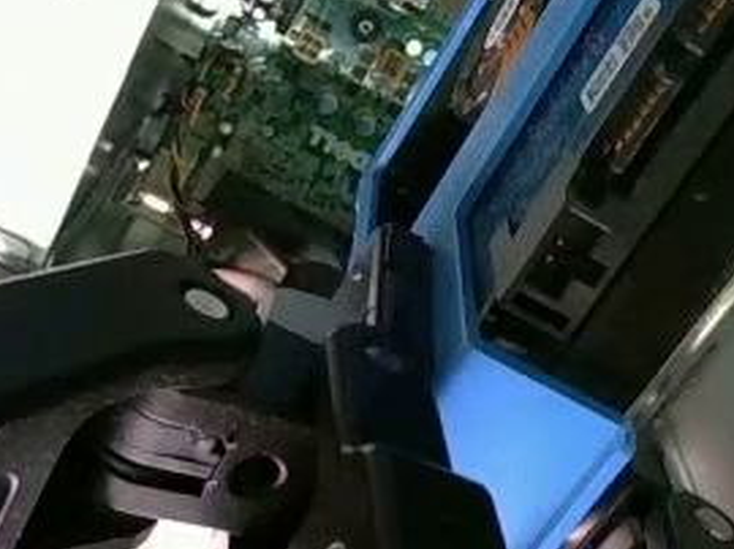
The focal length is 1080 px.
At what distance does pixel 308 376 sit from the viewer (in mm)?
118

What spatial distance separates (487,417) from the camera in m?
0.133

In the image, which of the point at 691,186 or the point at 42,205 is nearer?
the point at 691,186

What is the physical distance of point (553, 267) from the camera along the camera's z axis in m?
0.132

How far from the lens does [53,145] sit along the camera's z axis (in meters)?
0.290

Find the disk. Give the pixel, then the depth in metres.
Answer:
[691,12], 0.122 metres

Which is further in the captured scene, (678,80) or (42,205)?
(42,205)

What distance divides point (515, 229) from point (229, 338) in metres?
0.048

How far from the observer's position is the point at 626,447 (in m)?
0.133

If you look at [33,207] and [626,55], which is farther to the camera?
[33,207]

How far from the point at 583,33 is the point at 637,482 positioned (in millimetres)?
59

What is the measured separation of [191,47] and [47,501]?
33.5 cm

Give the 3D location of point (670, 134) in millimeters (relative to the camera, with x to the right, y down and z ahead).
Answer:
(35, -16, 126)

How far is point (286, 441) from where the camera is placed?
0.360ft

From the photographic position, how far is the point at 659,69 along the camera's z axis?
124mm

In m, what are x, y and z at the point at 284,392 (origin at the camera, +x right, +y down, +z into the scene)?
(-0.009, 0.013, 0.113)

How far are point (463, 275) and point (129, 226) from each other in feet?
0.933

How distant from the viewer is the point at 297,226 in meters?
0.382
